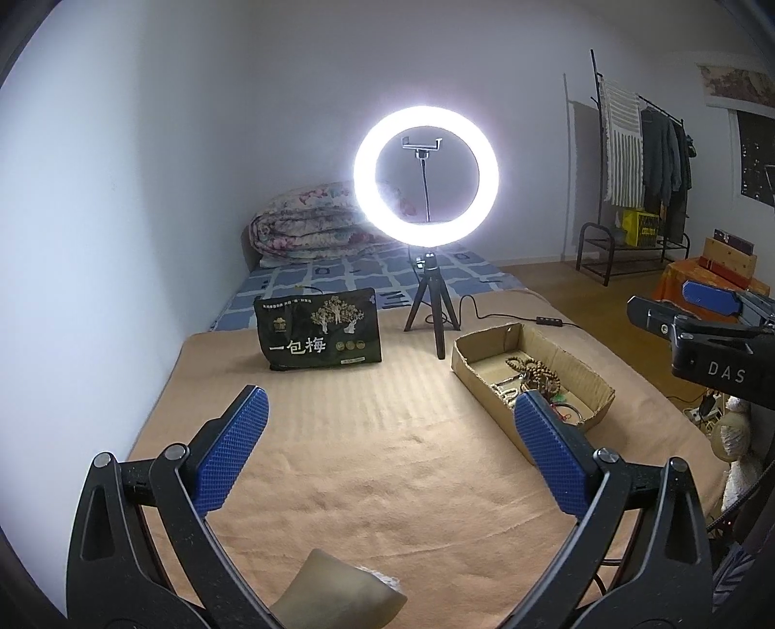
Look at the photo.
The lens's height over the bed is 34.4 cm.
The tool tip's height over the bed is 25.8 cm.
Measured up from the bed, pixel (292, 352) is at 4.1 cm.
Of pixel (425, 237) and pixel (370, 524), pixel (425, 237) is higher.
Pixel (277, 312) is 11.9 cm above the bed.
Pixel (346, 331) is 7.3 cm above the bed.
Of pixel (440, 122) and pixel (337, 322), pixel (337, 322) is lower.
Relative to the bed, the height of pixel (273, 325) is 9.6 cm.
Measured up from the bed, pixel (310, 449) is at 0.0 cm.
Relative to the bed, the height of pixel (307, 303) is 13.1 cm.
